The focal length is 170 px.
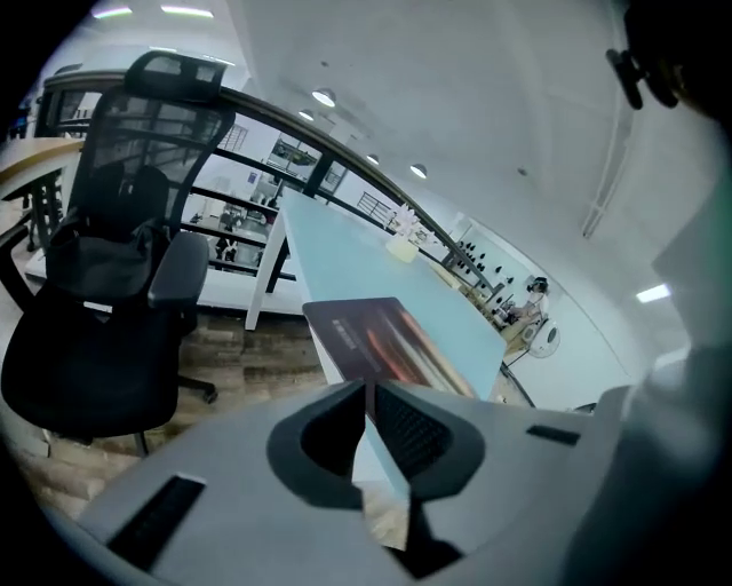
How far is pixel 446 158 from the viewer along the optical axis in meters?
3.60

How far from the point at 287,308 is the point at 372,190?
21.724ft

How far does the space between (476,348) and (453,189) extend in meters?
4.72

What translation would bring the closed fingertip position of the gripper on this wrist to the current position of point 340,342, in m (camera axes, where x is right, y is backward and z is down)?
(-0.031, -0.049, -0.006)

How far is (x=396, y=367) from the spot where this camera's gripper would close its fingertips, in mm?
76

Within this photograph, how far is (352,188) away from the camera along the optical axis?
6.14 m

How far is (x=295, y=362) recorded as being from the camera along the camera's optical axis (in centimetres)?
85.9

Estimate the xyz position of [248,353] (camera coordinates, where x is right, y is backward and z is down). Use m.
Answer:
(-0.581, -0.743, 0.301)

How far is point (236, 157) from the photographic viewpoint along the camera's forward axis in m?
0.46

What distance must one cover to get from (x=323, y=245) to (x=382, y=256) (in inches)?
8.98

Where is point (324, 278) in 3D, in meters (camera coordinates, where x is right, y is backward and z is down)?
(-0.060, -0.250, -0.022)

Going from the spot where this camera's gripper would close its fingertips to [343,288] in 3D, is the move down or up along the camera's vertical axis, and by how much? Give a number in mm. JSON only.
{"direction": "up", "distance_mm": 60}

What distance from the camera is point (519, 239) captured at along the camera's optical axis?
270.4 centimetres

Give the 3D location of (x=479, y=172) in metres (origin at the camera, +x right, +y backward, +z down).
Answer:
(2.712, -3.085, -2.852)

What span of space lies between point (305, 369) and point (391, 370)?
843mm

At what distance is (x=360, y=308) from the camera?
224 millimetres

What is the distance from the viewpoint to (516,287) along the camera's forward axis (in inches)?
147.38

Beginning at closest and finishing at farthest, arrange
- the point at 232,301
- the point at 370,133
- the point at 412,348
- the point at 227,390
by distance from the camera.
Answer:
the point at 412,348
the point at 227,390
the point at 232,301
the point at 370,133

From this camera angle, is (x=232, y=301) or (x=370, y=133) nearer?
(x=232, y=301)

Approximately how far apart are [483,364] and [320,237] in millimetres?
491

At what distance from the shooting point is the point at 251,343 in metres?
0.78

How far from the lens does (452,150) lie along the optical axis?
319.7 cm

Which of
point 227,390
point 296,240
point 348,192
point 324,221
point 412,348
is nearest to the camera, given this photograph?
point 412,348

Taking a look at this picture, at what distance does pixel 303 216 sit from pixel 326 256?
178 mm

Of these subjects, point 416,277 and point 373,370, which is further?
point 416,277

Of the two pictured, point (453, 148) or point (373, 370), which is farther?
point (453, 148)

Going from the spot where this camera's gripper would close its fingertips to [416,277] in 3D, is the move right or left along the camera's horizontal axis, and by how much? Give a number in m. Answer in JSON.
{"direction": "right", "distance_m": 0.174}
